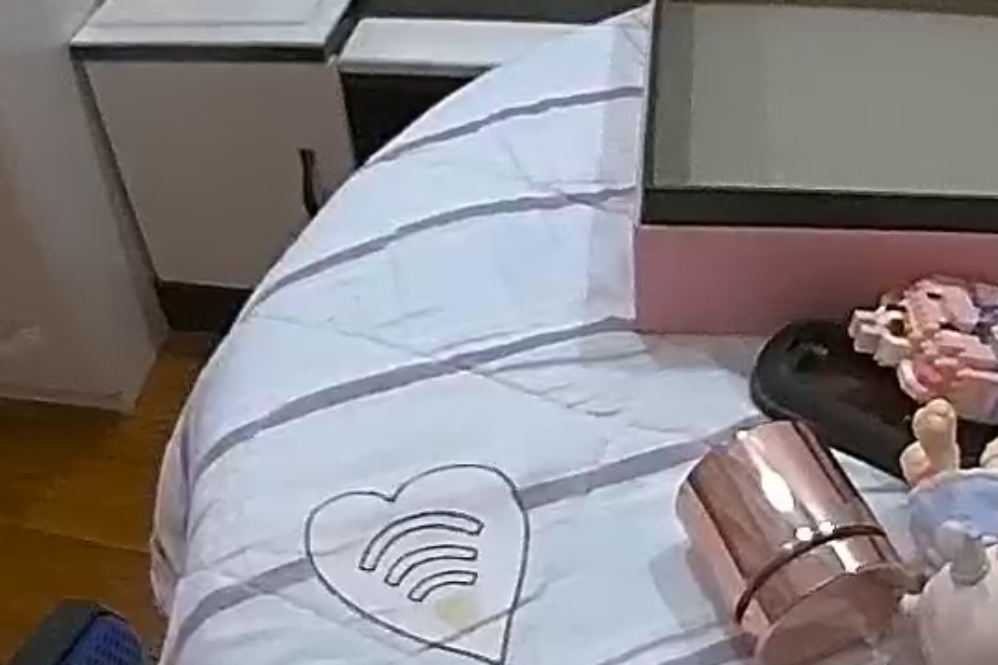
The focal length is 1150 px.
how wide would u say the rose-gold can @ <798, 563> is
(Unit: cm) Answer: 4.6 cm wide.
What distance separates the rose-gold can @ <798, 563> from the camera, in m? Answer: Its depth is about 0.277 m.
